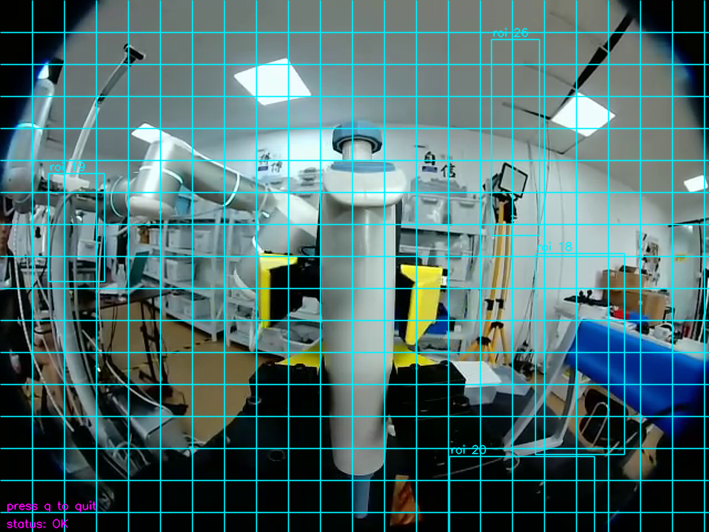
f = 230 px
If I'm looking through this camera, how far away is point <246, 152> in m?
2.68 meters.
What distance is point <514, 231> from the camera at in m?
2.08 meters.
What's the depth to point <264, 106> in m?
2.06 meters.
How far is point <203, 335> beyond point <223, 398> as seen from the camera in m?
0.94 meters.
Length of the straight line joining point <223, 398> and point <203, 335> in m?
1.27 meters.
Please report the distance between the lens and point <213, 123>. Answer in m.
2.26 meters.
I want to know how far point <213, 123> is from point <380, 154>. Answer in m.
2.26 meters.
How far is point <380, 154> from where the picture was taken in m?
2.35 meters.
